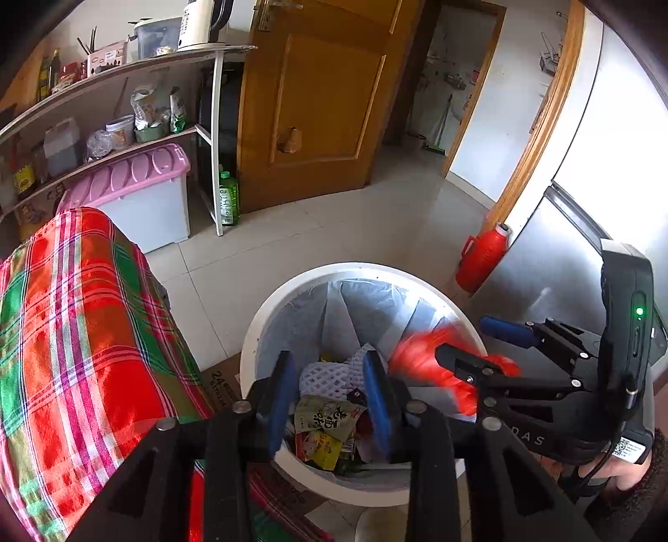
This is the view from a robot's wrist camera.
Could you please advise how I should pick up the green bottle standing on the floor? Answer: Grip it upright around its body.
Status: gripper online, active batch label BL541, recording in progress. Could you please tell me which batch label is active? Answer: BL541
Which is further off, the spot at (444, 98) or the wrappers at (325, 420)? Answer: I think the spot at (444, 98).
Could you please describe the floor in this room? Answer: The floor is covered in pale, glossy tiles.
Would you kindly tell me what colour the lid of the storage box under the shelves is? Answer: The lid of the storage box is pink.
